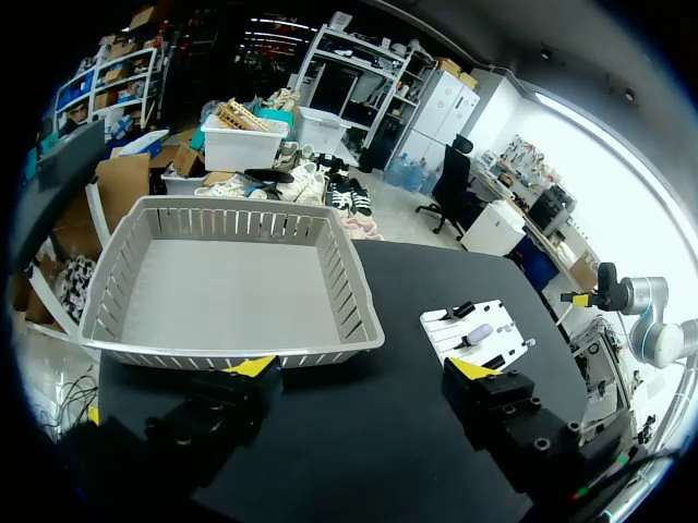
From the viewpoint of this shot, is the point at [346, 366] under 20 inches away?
Yes.
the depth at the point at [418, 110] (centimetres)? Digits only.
257.3
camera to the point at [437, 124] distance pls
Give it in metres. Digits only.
2.745
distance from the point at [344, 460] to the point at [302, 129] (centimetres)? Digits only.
144.1
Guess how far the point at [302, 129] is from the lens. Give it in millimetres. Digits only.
1114
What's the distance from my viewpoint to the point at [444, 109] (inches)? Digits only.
100.6
